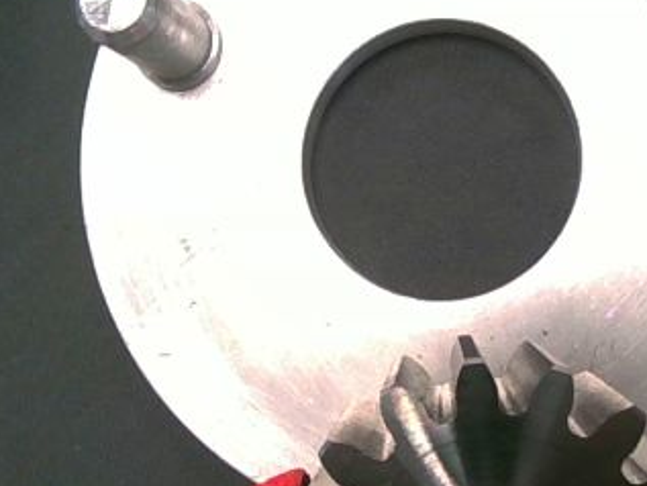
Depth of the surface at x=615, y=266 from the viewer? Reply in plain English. Estimated at 13.4 cm.
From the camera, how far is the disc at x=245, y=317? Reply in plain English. 14.8 cm, roughly.
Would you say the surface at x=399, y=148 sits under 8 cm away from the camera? no
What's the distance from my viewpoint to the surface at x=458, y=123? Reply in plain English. 14.7 cm, roughly.
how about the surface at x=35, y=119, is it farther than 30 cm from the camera no
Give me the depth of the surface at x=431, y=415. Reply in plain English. Approximately 7.8 cm.
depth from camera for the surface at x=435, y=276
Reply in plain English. I'd say 14.6 cm.
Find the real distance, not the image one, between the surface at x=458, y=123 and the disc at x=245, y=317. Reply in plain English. I get 5.3 cm.
